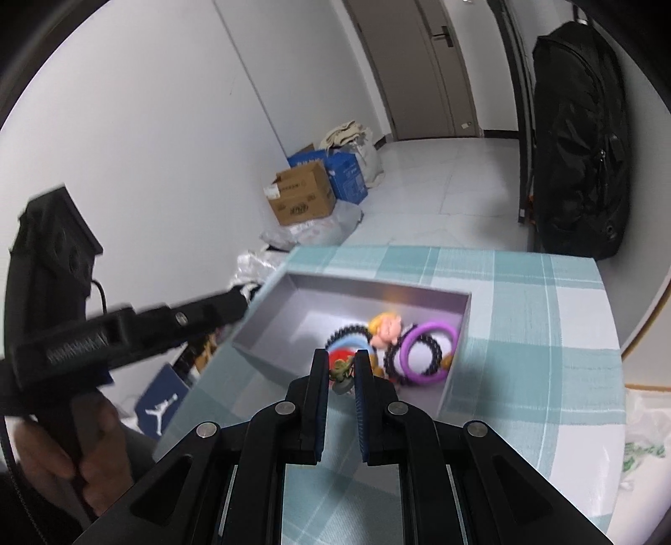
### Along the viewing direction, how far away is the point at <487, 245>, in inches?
34.0 in

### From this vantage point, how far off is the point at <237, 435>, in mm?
68 mm

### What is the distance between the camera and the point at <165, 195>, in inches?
29.8 in

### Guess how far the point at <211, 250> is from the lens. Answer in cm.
98.0 cm

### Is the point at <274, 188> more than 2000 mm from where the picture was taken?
no

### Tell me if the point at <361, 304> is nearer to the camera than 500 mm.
yes

